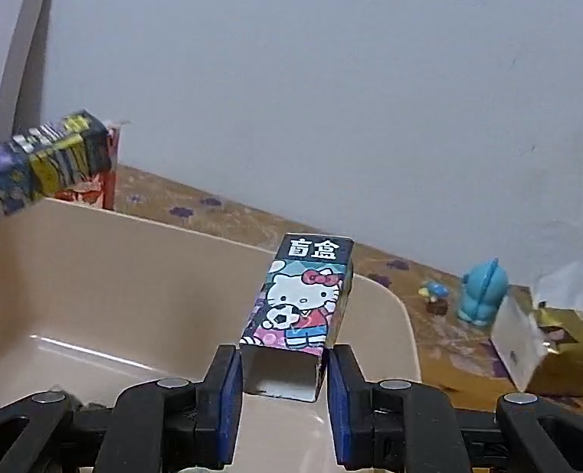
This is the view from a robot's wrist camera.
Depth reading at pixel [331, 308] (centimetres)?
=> about 14.3 cm
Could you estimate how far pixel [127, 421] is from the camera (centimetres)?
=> about 8.3 cm
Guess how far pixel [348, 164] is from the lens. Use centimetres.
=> about 68.4 cm
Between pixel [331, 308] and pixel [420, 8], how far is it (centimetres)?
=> about 54.4 cm
